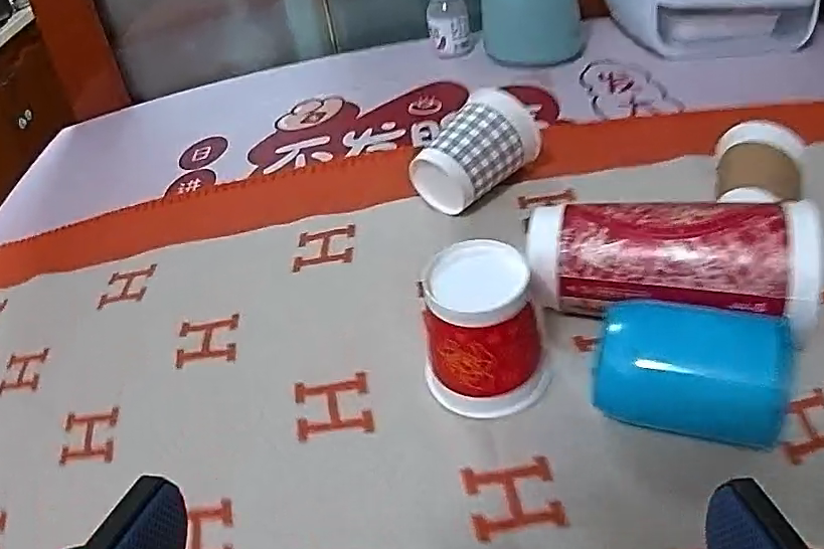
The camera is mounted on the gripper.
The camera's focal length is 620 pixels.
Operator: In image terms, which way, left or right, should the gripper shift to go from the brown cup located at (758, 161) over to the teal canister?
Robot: left
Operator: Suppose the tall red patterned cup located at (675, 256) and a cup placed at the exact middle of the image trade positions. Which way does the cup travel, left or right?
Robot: right
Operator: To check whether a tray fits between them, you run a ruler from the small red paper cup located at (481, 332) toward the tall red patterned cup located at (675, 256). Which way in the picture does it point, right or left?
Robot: right
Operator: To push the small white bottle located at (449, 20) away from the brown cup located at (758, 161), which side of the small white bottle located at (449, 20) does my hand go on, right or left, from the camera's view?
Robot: right
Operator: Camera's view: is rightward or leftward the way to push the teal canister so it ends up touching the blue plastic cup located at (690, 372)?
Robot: rightward
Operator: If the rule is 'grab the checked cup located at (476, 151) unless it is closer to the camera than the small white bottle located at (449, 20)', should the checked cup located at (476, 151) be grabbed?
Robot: no
